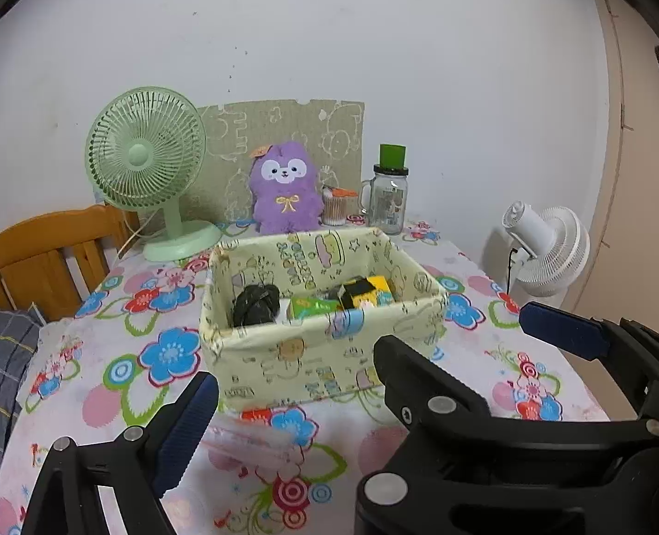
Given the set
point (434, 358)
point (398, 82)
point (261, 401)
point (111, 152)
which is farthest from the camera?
point (398, 82)

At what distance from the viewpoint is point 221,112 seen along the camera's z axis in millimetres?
536

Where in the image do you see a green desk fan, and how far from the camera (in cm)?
[151, 172], 36.7 cm

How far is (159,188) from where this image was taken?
393 mm

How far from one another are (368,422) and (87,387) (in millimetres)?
311

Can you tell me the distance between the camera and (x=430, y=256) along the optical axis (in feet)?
1.67

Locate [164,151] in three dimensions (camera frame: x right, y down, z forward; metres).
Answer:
(-0.250, -0.186, 0.359)

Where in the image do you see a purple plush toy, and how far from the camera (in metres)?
(285, 188), 0.533 metres

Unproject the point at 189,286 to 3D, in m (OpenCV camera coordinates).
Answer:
(-0.216, 0.026, 0.401)

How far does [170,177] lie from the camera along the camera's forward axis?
1.283ft

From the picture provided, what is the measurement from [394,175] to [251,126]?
331 millimetres

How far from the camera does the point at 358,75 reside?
1.799 ft

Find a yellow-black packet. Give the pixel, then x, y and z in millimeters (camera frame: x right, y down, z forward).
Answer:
(366, 291), at (37, 23, 279)

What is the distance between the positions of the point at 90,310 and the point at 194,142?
31.9 centimetres

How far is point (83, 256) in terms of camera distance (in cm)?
56.5

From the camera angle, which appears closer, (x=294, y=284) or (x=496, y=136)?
(x=294, y=284)

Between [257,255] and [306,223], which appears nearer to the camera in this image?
[257,255]

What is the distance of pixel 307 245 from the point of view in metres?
0.32

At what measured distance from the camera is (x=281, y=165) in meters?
0.55

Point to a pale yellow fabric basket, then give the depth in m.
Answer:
(318, 358), 0.204 m

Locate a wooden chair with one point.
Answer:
[44,256]

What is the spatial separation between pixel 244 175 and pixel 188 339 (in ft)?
1.43

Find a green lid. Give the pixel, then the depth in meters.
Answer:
[392,156], 0.523 meters
